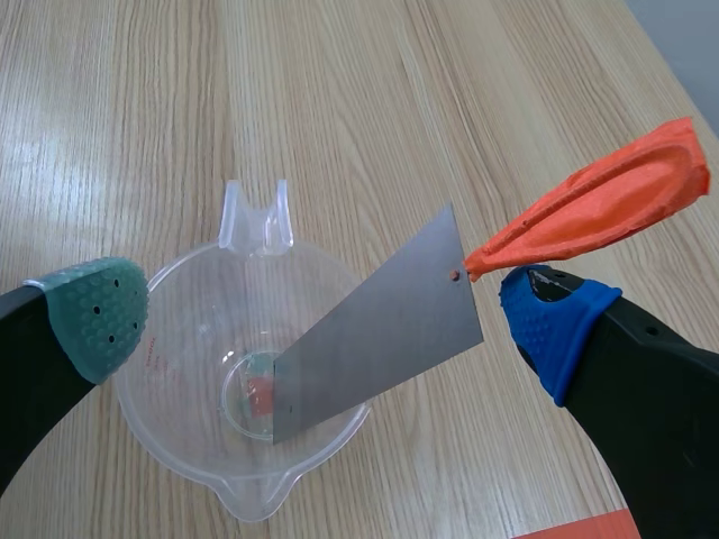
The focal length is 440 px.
1. For my depth test, please say which of the spot at 197,311 and the spot at 433,374 is the farther object.
spot at 433,374
2. I need to know which is nearer the camera, the spot at 109,407 or the spot at 36,21.
spot at 109,407
3. So how far away from us is the spot at 675,353 in this picture (centimetres)? Digits only.
6.5
4. distance camera the spot at 527,375
Measure in centimetres. Digits only.
26.2
5. i need the depth for the spot at 698,254
Measure in centimetres. Digits only.
31.7
